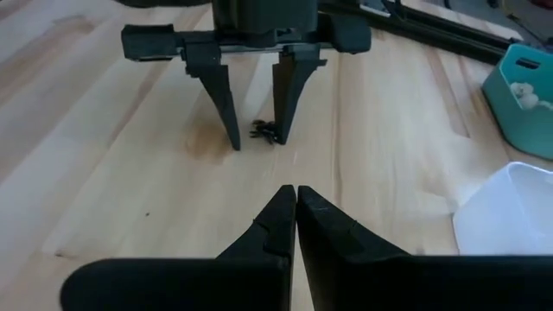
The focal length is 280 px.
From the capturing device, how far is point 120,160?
0.699 feet

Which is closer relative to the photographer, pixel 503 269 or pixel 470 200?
pixel 503 269

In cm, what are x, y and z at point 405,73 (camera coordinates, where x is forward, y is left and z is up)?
(38.3, -18.0, 11.2)

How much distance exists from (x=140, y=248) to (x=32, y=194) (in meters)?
0.081

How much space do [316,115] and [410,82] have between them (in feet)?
0.557

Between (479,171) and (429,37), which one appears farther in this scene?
(429,37)

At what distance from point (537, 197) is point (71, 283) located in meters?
0.311

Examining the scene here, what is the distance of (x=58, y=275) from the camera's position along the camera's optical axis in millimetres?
161

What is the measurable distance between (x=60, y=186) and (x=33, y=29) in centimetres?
19.2

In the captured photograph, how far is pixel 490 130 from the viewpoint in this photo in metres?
0.347

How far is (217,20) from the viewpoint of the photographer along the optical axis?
0.203 meters

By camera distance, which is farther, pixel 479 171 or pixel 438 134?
pixel 438 134

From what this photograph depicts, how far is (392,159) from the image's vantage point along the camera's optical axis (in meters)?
0.278

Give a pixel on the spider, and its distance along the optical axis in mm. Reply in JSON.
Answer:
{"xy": [263, 130], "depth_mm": 259}

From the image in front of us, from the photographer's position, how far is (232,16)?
171 millimetres

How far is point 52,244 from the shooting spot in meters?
0.169

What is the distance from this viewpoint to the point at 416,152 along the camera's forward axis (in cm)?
29.1

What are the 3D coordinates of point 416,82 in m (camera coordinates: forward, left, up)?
(0.377, -0.192, 0.098)
